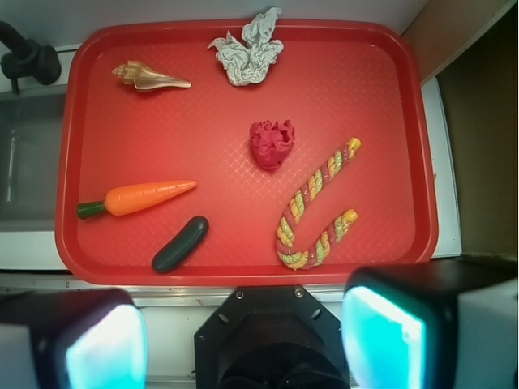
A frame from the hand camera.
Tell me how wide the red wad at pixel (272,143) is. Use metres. Maybe 0.044 m.
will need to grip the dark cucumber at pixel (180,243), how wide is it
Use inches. 0.9 in
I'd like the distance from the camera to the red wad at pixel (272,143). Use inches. The red wad at pixel (272,143) sits about 10.4 in away.
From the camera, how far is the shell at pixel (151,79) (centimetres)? I'd estimate 28.7 cm.
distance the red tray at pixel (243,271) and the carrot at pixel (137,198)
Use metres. About 0.130 m.
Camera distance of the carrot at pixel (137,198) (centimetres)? The camera is 26.8 cm from the carrot at pixel (137,198).
